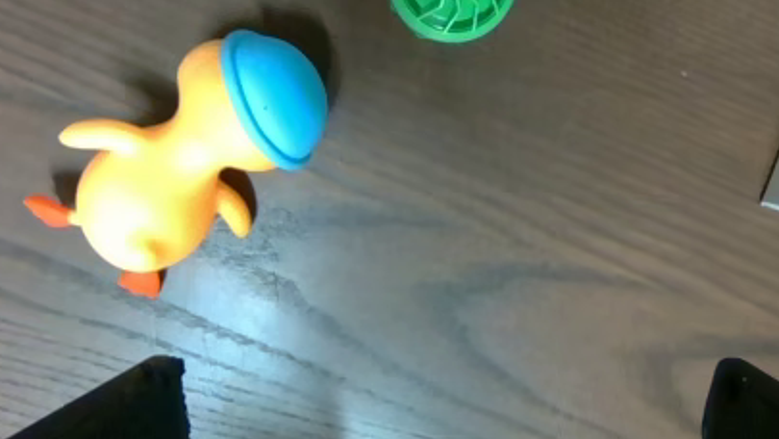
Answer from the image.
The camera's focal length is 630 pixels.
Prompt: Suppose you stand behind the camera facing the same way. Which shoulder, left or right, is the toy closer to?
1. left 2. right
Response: 1.

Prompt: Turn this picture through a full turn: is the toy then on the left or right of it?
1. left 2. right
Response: 1.

